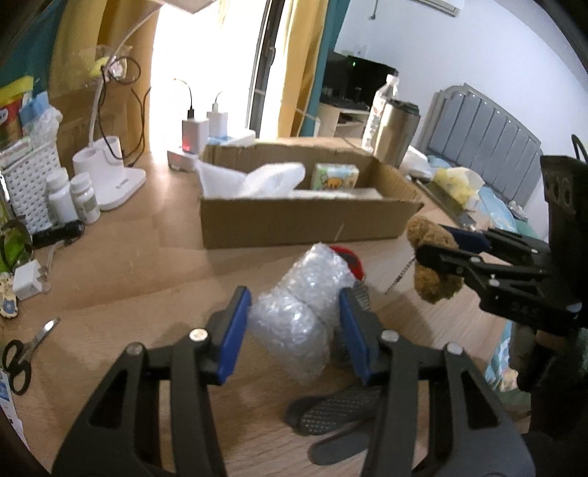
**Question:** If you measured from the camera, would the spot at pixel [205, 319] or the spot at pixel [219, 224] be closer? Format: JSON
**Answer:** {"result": "spot at pixel [205, 319]"}

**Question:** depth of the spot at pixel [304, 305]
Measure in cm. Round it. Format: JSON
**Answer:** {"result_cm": 11}

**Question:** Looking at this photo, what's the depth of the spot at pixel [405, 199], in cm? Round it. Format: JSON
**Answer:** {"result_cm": 28}

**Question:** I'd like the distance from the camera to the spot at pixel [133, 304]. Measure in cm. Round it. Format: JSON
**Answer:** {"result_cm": 16}

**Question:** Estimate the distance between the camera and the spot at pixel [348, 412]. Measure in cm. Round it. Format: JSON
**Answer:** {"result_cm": 12}

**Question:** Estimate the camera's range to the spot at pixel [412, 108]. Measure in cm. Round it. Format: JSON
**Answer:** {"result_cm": 38}

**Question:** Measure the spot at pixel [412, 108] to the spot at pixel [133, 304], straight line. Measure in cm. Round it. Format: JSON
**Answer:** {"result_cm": 57}

